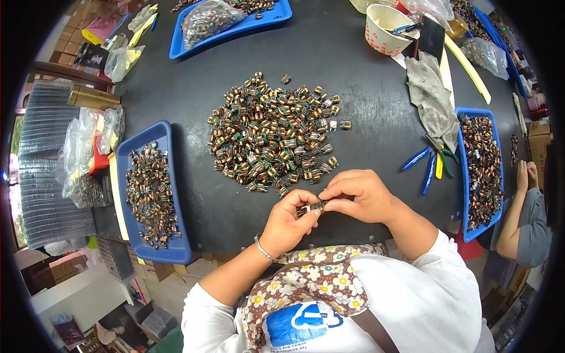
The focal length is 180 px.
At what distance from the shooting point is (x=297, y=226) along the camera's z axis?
0.26m

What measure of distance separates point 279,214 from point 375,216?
14.3cm

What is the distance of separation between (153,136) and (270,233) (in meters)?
0.37

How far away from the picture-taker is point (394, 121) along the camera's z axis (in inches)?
11.55

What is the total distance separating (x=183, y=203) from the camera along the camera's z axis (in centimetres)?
37.1

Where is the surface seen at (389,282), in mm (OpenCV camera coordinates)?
(139, 126, 177)

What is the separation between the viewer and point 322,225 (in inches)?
12.90

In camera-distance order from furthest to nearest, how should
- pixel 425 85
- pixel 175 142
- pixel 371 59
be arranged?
pixel 175 142 > pixel 371 59 > pixel 425 85

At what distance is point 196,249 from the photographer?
1.225ft

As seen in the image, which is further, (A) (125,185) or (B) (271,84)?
(A) (125,185)

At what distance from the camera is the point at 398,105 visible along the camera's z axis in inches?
11.32

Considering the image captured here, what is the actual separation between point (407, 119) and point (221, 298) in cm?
49.4

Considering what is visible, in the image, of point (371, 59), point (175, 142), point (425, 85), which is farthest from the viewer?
point (175, 142)

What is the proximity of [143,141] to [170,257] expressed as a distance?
307mm

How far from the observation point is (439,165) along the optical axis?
275 mm

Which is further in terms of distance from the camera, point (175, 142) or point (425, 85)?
point (175, 142)

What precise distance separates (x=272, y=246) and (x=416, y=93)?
1.351ft

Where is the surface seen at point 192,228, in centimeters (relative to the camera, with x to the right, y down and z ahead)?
(-20.2, 9.8, 36.9)

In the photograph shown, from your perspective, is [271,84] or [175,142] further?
[175,142]

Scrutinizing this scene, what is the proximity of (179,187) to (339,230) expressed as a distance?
14.15 inches

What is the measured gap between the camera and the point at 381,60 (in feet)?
0.93

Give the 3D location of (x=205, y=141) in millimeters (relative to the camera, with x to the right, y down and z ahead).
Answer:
(-162, -92, 352)

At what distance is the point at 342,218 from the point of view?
1.057ft
